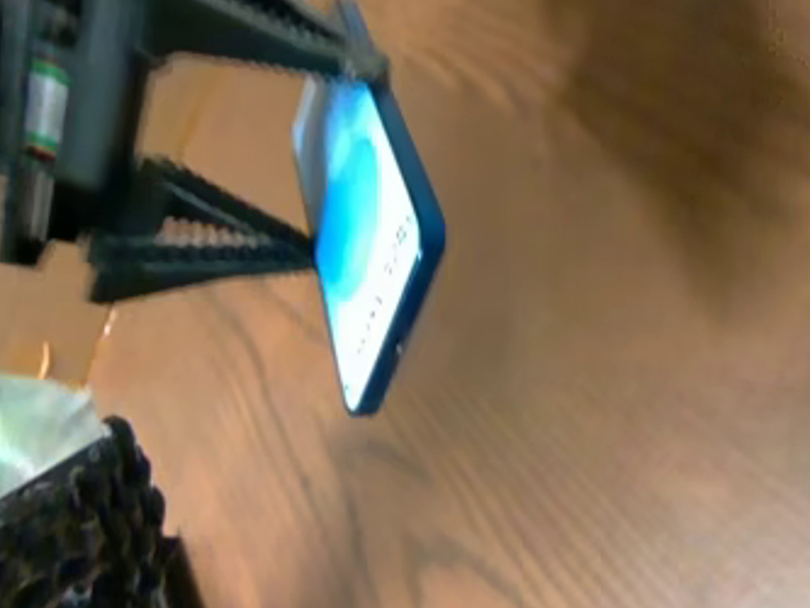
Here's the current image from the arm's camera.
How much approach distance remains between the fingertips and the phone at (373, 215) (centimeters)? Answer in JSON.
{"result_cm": 12.8}

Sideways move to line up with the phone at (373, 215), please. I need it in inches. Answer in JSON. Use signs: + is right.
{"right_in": -1.6}

